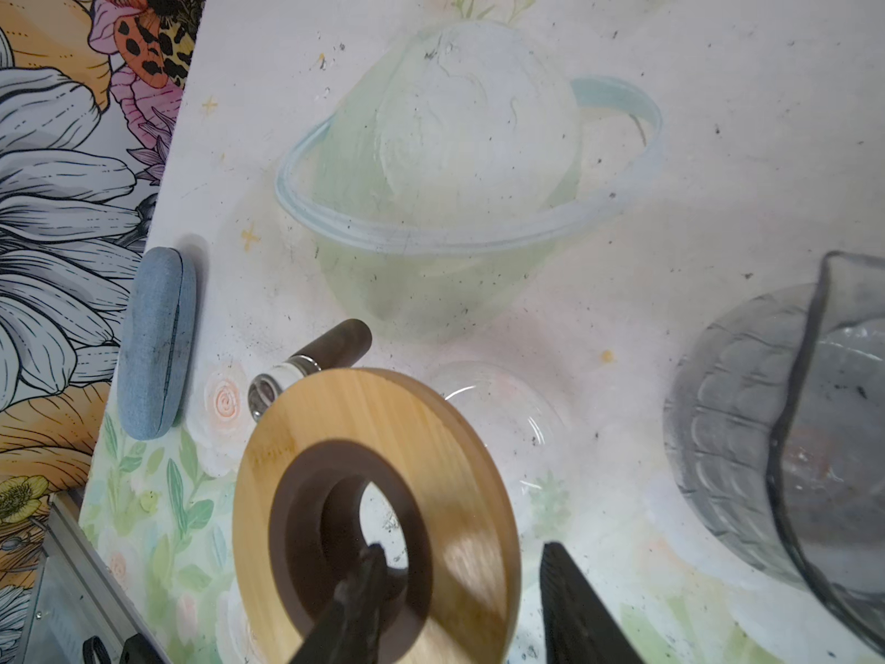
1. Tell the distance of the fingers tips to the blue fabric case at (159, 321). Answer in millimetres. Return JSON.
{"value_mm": 342}
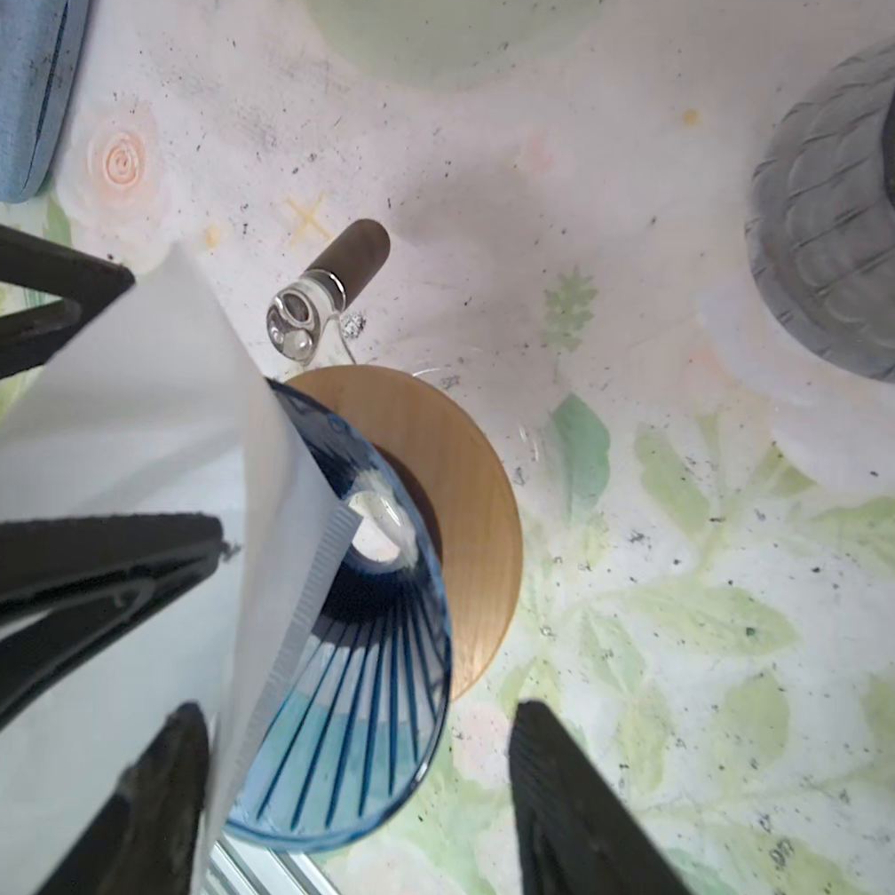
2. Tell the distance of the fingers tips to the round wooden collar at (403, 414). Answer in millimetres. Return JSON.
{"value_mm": 88}
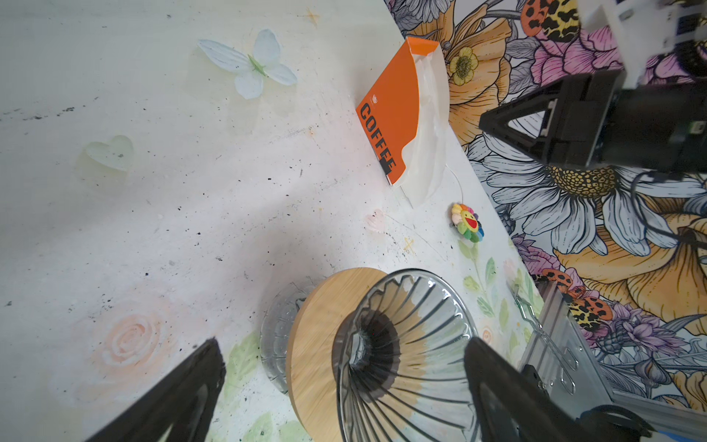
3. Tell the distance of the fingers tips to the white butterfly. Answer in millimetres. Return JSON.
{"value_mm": 351}
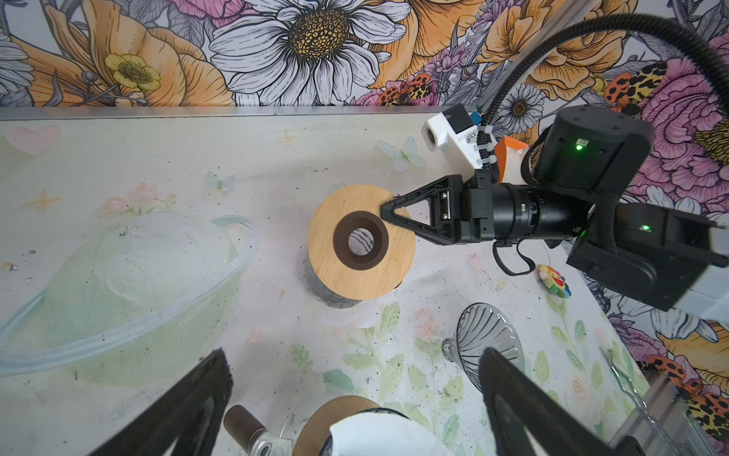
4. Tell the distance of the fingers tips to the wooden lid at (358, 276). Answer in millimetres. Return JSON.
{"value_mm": 195}
